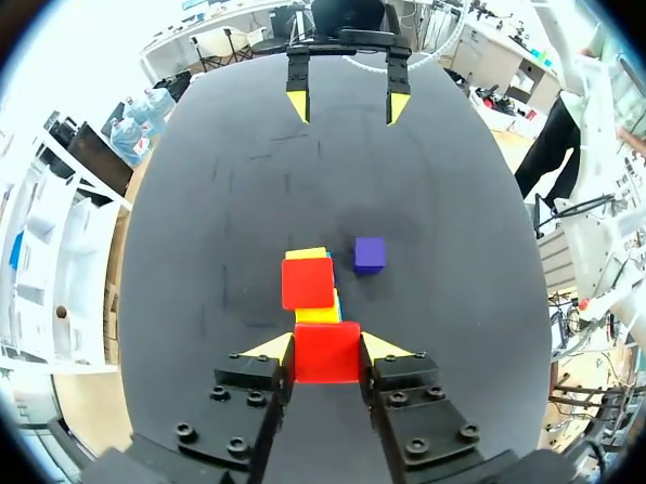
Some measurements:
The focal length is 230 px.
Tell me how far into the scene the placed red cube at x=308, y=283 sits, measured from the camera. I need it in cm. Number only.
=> 13.0
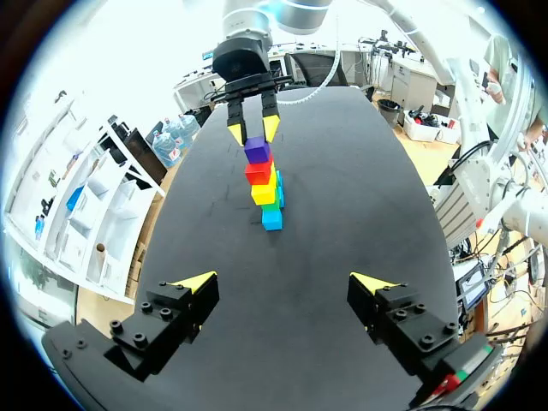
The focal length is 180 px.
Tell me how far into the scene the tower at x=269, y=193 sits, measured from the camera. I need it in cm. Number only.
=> 27.1
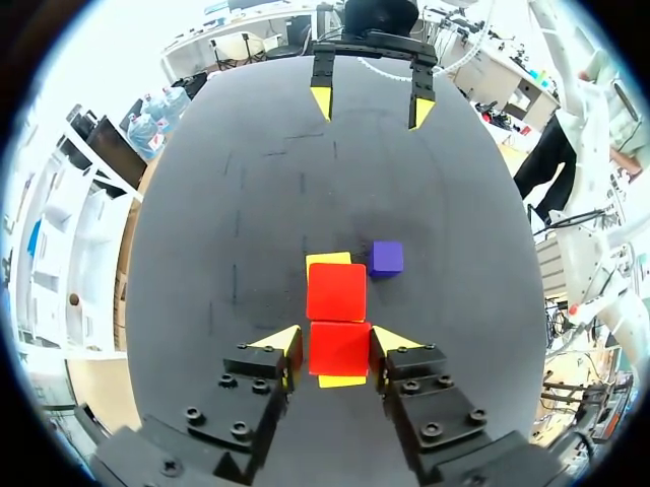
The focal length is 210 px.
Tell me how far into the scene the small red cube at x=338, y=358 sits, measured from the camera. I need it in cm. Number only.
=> 9.7
